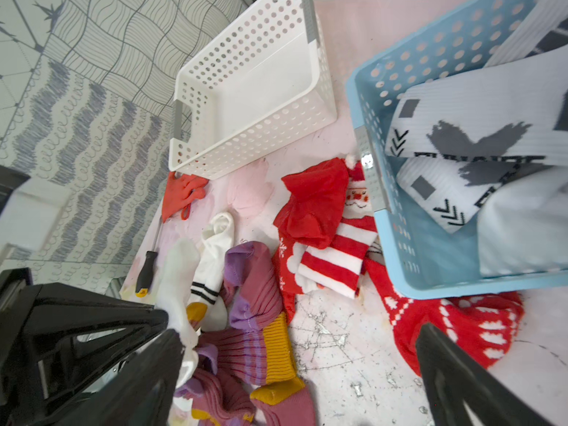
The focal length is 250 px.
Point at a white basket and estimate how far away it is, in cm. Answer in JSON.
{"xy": [259, 34], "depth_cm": 42.9}
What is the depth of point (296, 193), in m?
0.324
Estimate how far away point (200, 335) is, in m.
0.365
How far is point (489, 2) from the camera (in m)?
0.205
